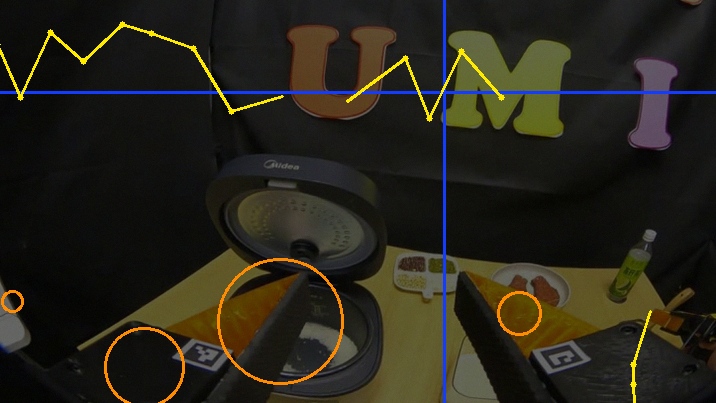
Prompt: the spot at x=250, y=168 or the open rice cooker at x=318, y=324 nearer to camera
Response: spot at x=250, y=168

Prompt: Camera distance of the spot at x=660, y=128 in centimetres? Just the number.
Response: 53.5

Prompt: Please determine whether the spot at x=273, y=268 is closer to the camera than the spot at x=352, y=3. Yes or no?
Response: Yes.

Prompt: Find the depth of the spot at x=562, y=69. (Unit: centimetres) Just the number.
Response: 61.9

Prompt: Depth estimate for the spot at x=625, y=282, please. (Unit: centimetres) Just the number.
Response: 48.0

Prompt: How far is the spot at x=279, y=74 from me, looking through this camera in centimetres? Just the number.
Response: 83.1

